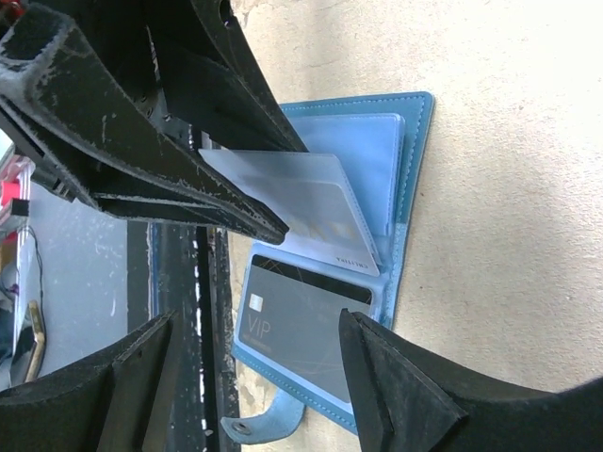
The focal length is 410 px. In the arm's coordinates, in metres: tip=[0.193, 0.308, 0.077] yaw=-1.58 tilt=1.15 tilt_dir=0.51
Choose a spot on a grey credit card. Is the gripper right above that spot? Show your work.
Grey credit card: at (296, 298)
Spot straight below the gripper: (369, 324)
Error right in the image ≈ -0.040 m
Error up in the image ≈ 0.013 m
Image right, in the arm's axes = (cos(yaw), sin(yaw)) = (cos(-1.58), sin(-1.58)) = (-0.009, -1.000)
Image up, in the arm's axes = (-sin(yaw), cos(yaw)) = (1.000, -0.009)
Move = error right × image right + error up × image up = -0.040 × (-0.009, -1.000) + 0.013 × (1.000, -0.009) = (0.013, 0.040) m
Goal = tip + move = (0.193, 0.308) + (0.013, 0.040) = (0.206, 0.348) m
Distance to move = √(0.013² + 0.040²) = 0.042 m
Lined up (within 0.02 m)? 0.042 ≥ 0.02, so no
